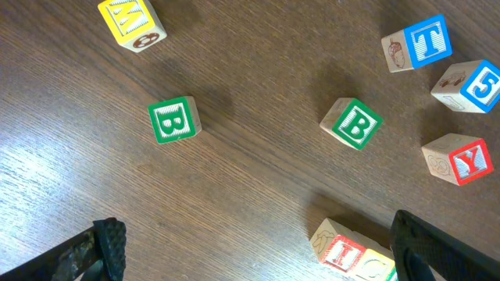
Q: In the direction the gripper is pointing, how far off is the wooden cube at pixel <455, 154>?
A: ~4.1 inches
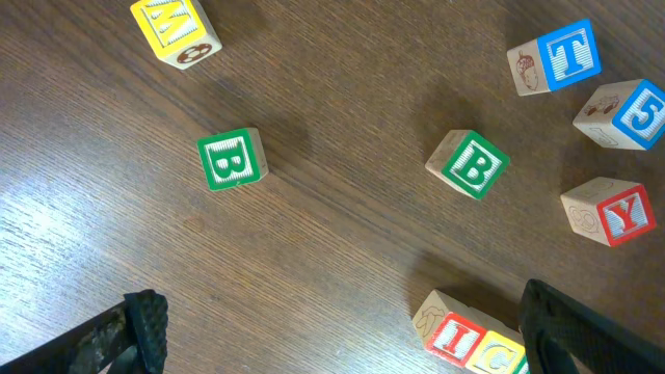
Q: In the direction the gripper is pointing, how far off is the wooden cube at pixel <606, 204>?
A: ~4.1 inches
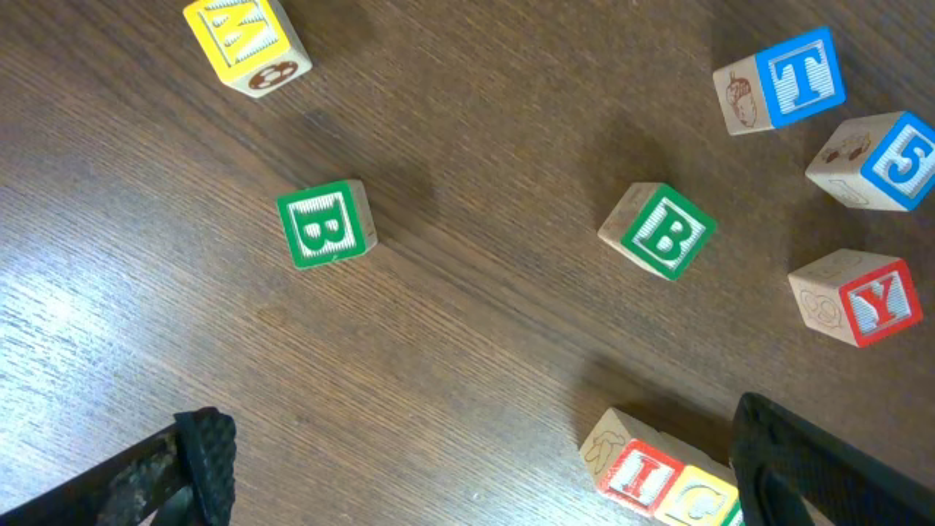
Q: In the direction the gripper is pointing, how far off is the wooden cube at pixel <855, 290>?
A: ~4.1 inches
